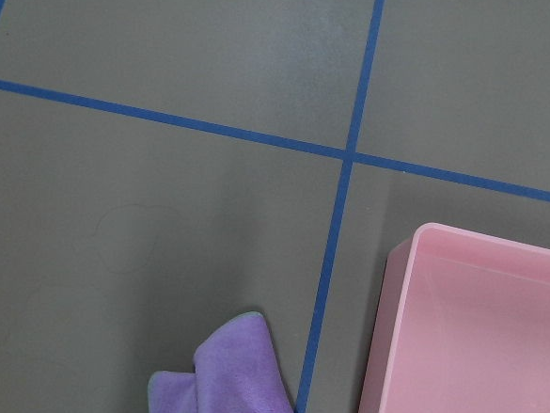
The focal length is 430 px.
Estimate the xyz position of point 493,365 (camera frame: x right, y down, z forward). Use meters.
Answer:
(0.201, 0.146, 0.401)

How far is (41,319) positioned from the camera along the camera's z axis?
409 millimetres

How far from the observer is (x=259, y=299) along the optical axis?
41.3 cm

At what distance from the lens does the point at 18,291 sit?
413 mm

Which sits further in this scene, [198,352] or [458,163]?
[458,163]

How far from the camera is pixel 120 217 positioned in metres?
0.425

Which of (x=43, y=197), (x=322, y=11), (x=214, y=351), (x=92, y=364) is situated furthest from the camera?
(x=322, y=11)

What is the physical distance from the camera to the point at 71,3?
46.4 centimetres

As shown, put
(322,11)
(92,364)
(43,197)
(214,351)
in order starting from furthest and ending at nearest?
1. (322,11)
2. (43,197)
3. (92,364)
4. (214,351)

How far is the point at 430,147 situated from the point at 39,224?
1.296 feet

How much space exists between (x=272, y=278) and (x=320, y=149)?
138mm

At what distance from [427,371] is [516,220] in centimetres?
17.0

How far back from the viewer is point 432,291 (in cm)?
41.3

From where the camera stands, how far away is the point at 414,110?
0.447 m

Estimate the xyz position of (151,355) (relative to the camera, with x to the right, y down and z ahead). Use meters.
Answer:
(-0.115, 0.139, 0.404)

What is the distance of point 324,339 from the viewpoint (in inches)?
16.02

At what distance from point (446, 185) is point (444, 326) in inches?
5.35

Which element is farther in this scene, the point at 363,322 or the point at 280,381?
the point at 363,322

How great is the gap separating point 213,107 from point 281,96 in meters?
0.070

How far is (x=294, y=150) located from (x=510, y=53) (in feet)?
0.818

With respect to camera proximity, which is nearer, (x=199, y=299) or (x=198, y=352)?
(x=198, y=352)

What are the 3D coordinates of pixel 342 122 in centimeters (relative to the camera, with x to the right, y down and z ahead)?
(6.9, -8.5, 44.4)

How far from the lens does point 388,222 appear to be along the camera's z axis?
1.399 feet
